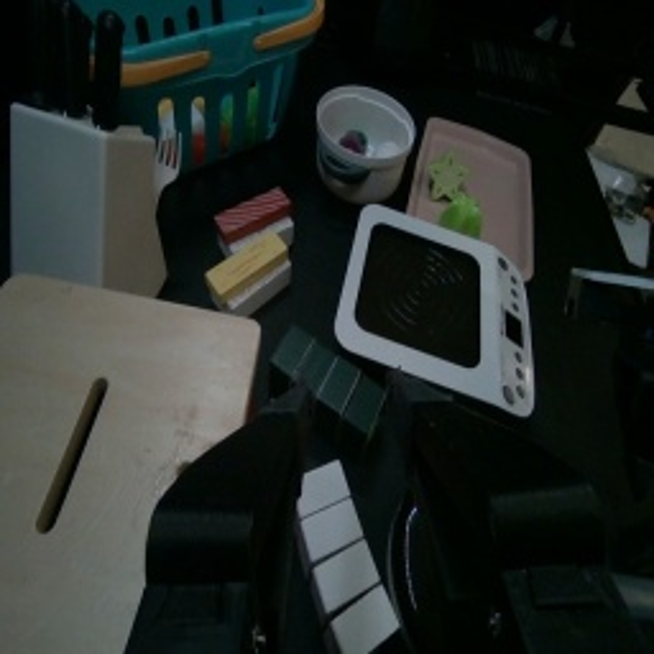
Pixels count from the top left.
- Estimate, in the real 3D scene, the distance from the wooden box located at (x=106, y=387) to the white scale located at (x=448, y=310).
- 0.293m
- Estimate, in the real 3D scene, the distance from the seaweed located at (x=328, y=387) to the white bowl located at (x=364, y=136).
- 0.301m
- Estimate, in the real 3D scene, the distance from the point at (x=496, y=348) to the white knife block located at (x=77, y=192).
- 0.360m
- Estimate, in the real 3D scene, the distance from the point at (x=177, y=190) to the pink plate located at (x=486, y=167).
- 0.420m
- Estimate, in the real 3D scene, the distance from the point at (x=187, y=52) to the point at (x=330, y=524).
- 0.334m
